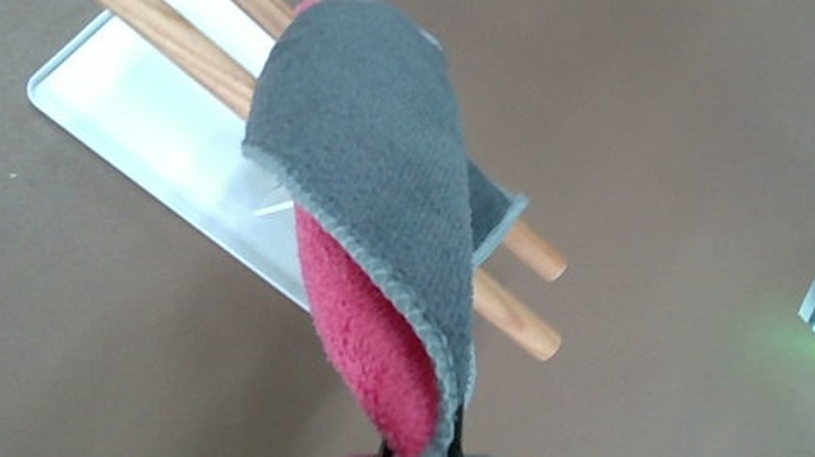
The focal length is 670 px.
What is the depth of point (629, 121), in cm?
48.8
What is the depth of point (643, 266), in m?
0.482
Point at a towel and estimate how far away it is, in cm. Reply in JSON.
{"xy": [354, 116], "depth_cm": 13.7}
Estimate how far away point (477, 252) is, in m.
0.276
